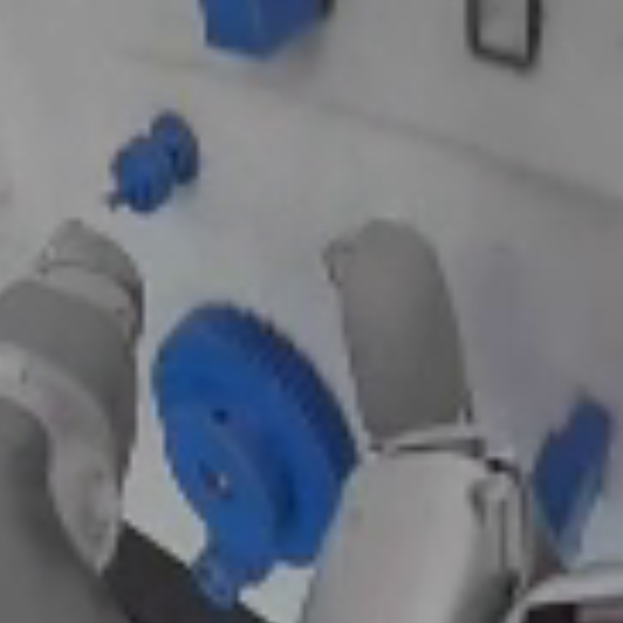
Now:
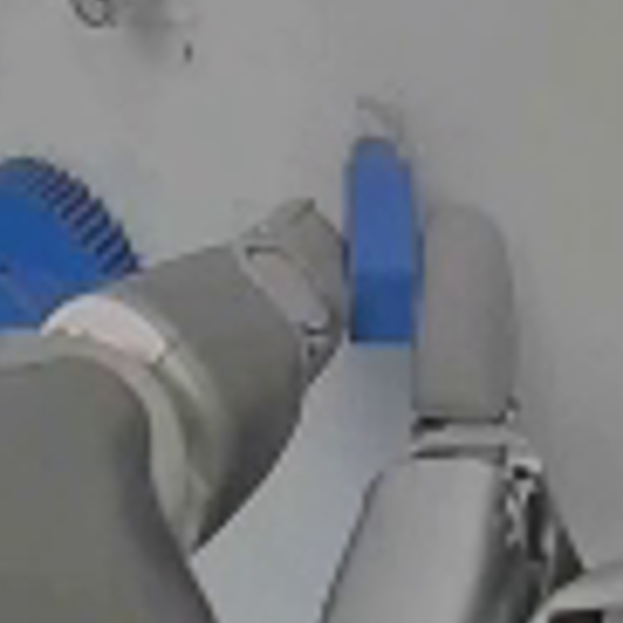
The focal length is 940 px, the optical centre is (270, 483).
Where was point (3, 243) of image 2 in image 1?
[222, 391]
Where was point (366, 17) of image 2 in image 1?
[603, 344]
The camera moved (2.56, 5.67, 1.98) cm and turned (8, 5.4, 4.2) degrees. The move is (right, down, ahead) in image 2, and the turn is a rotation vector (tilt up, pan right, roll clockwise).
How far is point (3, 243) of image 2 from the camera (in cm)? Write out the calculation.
Same point in image 1: (222, 391)
Lens distortion: too large to triangulate
Depth ≈ 19.2 cm
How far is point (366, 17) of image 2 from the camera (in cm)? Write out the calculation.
Same point in image 1: (603, 344)
Lens distortion: too large to triangulate
Depth ≈ 13.7 cm
